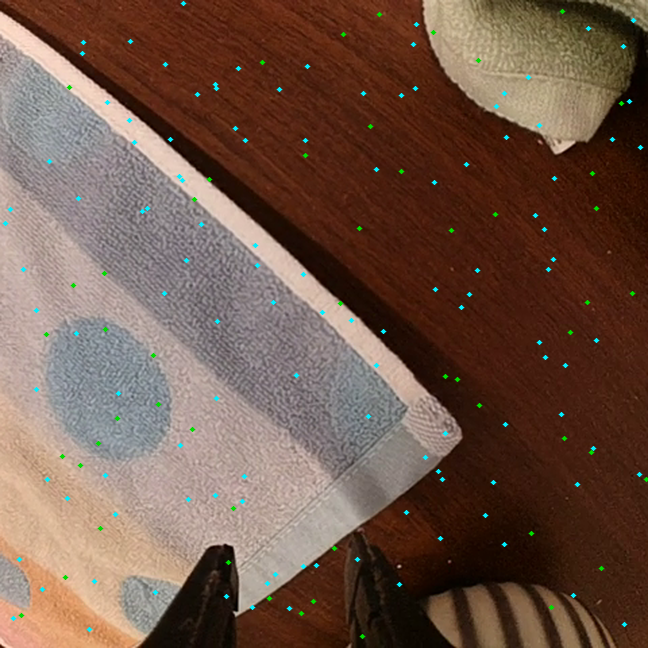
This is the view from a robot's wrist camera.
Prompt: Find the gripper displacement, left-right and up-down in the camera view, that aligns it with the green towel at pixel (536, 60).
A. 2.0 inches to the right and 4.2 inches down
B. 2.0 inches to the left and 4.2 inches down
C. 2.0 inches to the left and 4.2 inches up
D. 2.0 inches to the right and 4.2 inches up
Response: D.

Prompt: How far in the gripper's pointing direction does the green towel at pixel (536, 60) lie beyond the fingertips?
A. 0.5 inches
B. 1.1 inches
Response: B.

